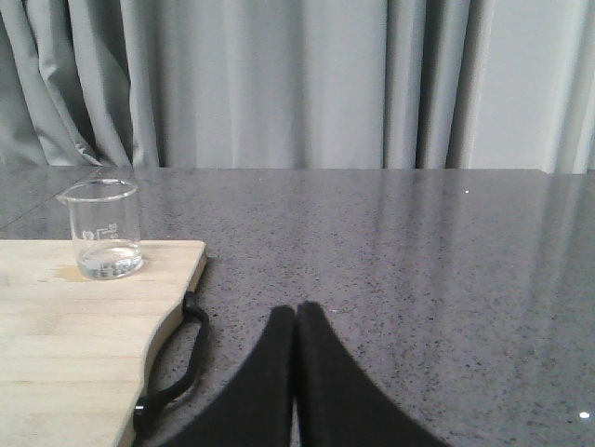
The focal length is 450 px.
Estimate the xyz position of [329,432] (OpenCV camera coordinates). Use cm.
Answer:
(0.4, 3.0, 6.4)

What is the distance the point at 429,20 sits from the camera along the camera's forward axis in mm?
648

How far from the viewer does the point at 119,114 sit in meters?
0.671

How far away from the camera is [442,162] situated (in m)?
0.714

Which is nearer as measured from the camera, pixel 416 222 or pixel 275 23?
pixel 416 222

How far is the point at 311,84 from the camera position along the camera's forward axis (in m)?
0.670

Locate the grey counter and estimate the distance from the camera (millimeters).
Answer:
(419, 269), 381 millimeters

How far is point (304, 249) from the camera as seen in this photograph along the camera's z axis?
1.372 feet

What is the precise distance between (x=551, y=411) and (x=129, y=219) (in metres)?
0.283

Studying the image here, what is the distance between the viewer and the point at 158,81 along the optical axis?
0.676m

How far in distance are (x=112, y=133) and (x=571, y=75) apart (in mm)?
658

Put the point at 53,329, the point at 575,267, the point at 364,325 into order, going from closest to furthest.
the point at 53,329 → the point at 364,325 → the point at 575,267

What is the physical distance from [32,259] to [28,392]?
0.166 meters

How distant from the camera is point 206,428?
0.065m

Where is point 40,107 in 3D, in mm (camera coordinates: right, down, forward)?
(-375, -152, 661)

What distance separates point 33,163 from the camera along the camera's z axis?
69.8 cm

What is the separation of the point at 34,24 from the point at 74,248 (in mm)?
442

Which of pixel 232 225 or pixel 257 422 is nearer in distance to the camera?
pixel 257 422
